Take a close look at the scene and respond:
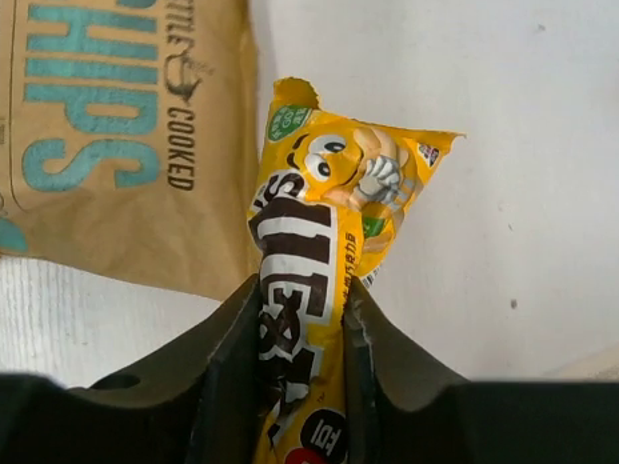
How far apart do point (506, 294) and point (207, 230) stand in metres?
0.24

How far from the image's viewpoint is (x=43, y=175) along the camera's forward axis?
21.8 centimetres

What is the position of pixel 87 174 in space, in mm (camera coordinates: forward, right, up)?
(221, -93, 24)

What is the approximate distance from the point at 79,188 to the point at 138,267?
50 mm

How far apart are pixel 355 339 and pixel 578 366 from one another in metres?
0.35

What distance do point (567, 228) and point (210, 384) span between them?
376 mm

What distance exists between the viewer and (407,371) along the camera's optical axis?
80 mm

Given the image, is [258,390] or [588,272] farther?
[588,272]

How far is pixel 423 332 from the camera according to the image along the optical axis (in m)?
0.36

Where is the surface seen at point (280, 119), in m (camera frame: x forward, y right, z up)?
(0.151, -0.008, 0.033)

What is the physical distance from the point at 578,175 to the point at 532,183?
4.2 cm

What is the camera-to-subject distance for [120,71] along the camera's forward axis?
0.760 feet

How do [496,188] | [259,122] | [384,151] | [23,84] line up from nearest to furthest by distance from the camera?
[384,151] → [23,84] → [259,122] → [496,188]

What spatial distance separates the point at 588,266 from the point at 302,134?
0.33 m

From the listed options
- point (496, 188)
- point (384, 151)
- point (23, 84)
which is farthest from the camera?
point (496, 188)

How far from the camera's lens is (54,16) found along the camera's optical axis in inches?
9.00

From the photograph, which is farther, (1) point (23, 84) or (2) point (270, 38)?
(2) point (270, 38)

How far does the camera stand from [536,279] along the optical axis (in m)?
0.38

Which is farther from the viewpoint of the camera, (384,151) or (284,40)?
(284,40)

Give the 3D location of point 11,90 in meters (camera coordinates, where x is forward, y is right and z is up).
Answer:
(0.219, -0.124, 0.059)

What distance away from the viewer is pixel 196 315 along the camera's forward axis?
0.32 meters

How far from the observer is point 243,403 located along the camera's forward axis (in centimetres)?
10.4

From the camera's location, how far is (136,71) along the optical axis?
234mm
